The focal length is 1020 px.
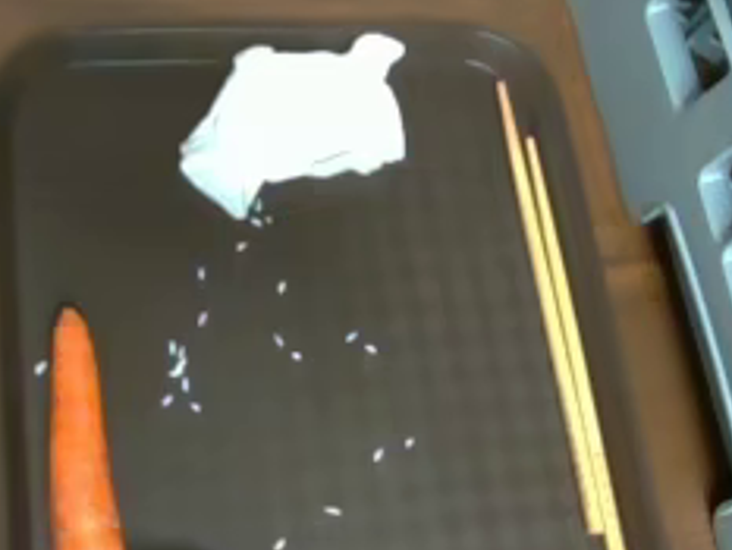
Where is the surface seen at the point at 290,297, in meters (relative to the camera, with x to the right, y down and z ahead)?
(-0.038, 0.011, 0.491)

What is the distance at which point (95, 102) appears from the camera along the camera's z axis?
1.637 ft

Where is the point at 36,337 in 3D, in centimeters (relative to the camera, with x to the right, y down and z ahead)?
(-15.1, 2.9, 45.0)

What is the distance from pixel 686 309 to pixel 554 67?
151 millimetres

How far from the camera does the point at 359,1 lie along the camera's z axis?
567 millimetres

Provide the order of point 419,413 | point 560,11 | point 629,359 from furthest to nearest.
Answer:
point 560,11, point 629,359, point 419,413

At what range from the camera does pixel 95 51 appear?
0.509m

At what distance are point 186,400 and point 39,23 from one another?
0.694ft

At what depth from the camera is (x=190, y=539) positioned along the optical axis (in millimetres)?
439

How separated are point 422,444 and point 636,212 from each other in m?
0.176

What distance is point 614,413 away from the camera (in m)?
0.515

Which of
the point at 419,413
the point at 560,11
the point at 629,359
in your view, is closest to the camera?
the point at 419,413

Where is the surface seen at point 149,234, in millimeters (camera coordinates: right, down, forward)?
(-105, -20, 482)

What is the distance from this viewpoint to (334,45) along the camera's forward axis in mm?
547

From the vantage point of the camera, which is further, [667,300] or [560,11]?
[560,11]

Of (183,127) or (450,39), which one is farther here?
(450,39)

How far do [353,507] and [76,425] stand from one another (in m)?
0.130

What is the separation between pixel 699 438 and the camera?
1.729 ft

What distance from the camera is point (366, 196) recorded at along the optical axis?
1.709ft

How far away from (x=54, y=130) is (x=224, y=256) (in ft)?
0.342

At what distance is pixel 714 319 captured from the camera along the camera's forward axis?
0.507 metres
